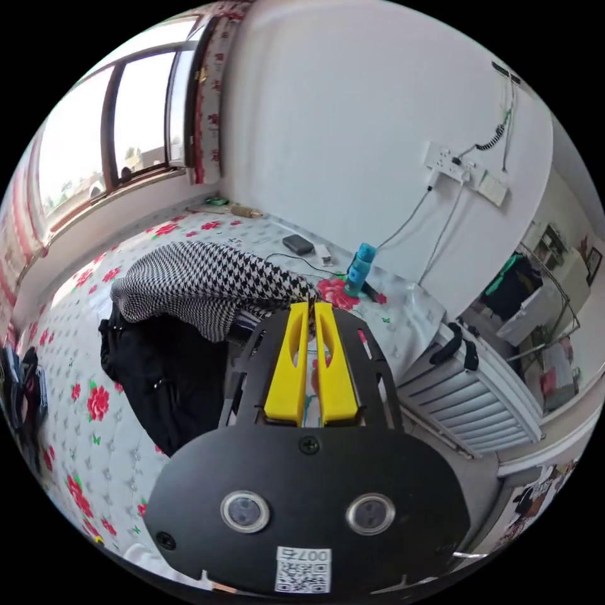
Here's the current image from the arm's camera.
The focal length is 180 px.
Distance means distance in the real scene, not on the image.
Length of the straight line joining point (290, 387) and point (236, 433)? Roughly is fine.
Looks like 3 centimeters.
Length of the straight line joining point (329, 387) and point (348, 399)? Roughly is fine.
Looks like 1 centimeter.
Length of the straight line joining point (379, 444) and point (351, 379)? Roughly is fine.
Looks like 3 centimeters.
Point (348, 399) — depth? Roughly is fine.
Point (348, 399) sits about 6 centimeters away.
